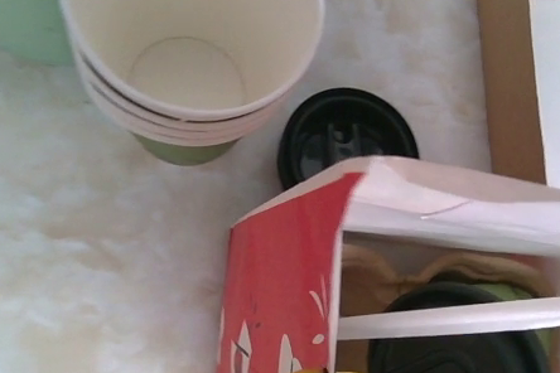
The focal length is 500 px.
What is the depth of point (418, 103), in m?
0.36
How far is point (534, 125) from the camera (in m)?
0.33
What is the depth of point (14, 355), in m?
0.28
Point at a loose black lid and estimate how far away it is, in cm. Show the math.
Pixel: (347, 137)
Edge pixels: (278, 146), (402, 116)
Apparent size = √((402 − 278)² + (146 − 116)²) = 128 px
Physical size ≈ 8.3 cm
Distance = focal length × physical size ÷ apparent size = 500 × 8.3 ÷ 128 = 32.4 cm
